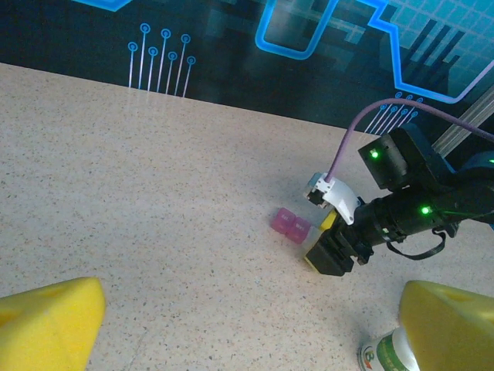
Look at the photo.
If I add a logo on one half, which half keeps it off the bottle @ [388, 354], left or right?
left
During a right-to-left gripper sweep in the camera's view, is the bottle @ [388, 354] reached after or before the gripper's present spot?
before
